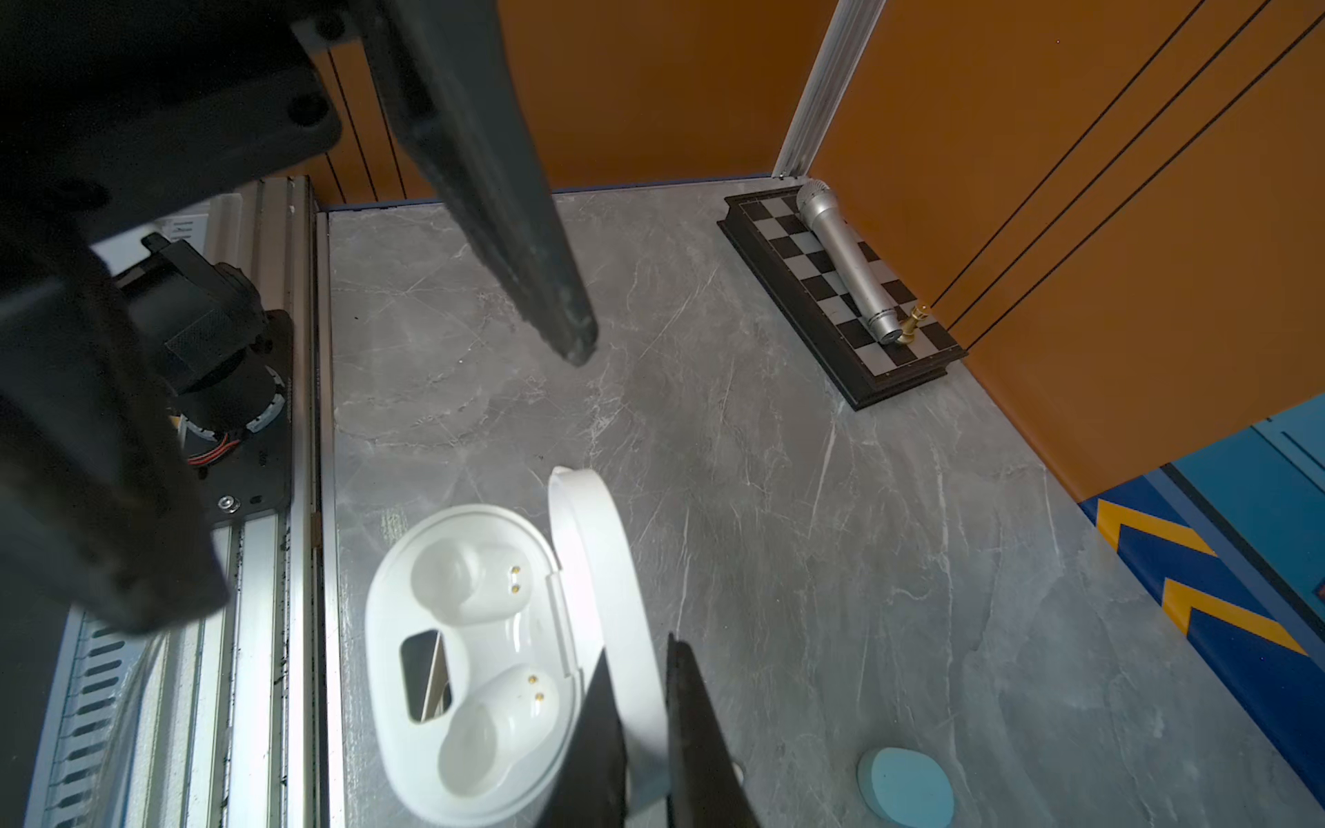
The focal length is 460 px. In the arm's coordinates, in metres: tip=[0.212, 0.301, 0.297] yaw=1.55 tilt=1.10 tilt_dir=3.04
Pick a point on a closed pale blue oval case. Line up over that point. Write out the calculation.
Closed pale blue oval case: at (905, 784)
Where the gripper would land: (651, 669)
Offset right in the image ≈ 0.222 m
Offset up in the image ≈ -0.021 m
Image right, in the arm's axes = (cos(yaw), sin(yaw)) = (cos(1.55), sin(1.55)) = (0.021, 1.000)
Image up, in the arm's axes = (-sin(yaw), cos(yaw)) = (-1.000, 0.021)
Move = offset right · image right + offset up · image up = 0.222 · (0.021, 1.000) + (-0.021) · (-1.000, 0.021) = (0.026, 0.222) m
Target = tip + move = (0.212, 0.301) + (0.026, 0.222) = (0.238, 0.523) m
Distance to move = √(0.026² + 0.222²) = 0.224 m
Lined up before moving (within 0.02 m)? 0.224 ≥ 0.02, so no
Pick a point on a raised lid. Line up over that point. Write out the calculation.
Raised lid: at (595, 546)
Where the gripper would land: (651, 669)
Offset right in the image ≈ -0.014 m
Offset up in the image ≈ 0.015 m
Image right, in the arm's axes = (cos(yaw), sin(yaw)) = (cos(1.55), sin(1.55)) = (0.021, 1.000)
Image up, in the arm's axes = (-sin(yaw), cos(yaw)) = (-1.000, 0.021)
Move = offset right · image right + offset up · image up = -0.014 · (0.021, 1.000) + 0.015 · (-1.000, 0.021) = (-0.015, -0.014) m
Target = tip + move = (0.212, 0.301) + (-0.015, -0.014) = (0.197, 0.287) m
Distance to move = √((-0.015)² + (-0.014)²) = 0.021 m
Lined up before moving (within 0.02 m)? 0.021 ≥ 0.02, so no
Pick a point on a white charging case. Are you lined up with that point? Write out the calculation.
White charging case: at (467, 667)
Where the gripper would land: (651, 669)
Offset right in the image ≈ -0.038 m
Offset up in the image ≈ 0.000 m
Image right, in the arm's axes = (cos(yaw), sin(yaw)) = (cos(1.55), sin(1.55)) = (0.021, 1.000)
Image up, in the arm's axes = (-sin(yaw), cos(yaw)) = (-1.000, 0.021)
Move = offset right · image right + offset up · image up = -0.038 · (0.021, 1.000) + 0.000 · (-1.000, 0.021) = (-0.001, -0.038) m
Target = tip + move = (0.212, 0.301) + (-0.001, -0.038) = (0.211, 0.263) m
Distance to move = √((-0.001)² + (-0.038)²) = 0.038 m
Lined up (within 0.02 m)? 0.038 ≥ 0.02, so no
